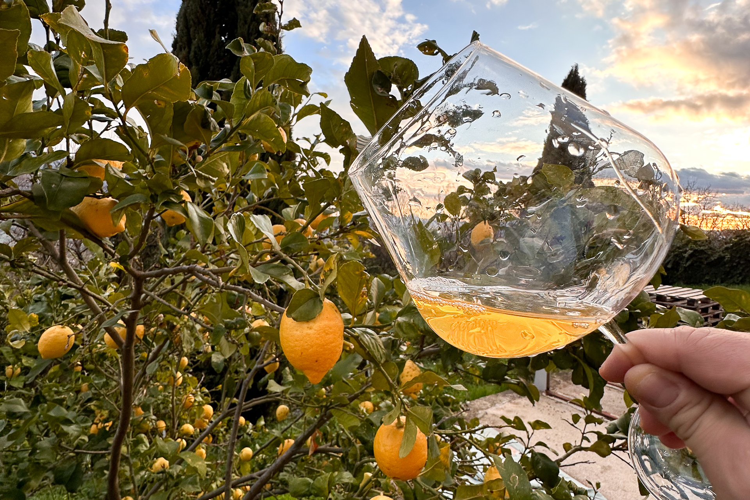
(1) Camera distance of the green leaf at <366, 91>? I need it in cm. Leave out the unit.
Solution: 54.9
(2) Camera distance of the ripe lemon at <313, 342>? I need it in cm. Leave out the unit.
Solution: 53.8
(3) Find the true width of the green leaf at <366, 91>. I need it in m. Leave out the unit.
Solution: 0.046
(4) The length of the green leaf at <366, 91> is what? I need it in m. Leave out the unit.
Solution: 0.099
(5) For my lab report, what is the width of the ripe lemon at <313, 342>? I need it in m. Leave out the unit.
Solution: 0.070
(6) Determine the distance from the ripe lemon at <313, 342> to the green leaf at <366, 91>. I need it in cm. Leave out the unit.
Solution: 26.5
